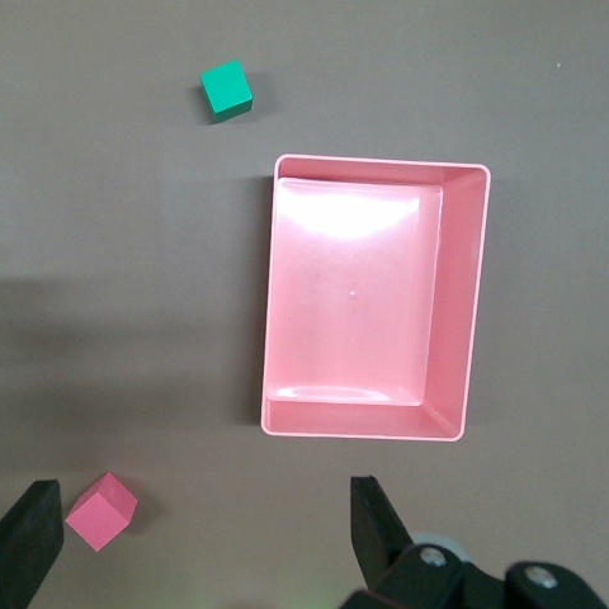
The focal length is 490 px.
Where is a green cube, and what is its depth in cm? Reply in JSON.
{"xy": [225, 90], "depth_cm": 57.5}
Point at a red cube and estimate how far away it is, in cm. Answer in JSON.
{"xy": [100, 513], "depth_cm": 62.4}
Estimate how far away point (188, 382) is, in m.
0.670
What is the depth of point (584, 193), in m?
0.641
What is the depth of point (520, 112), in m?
0.627
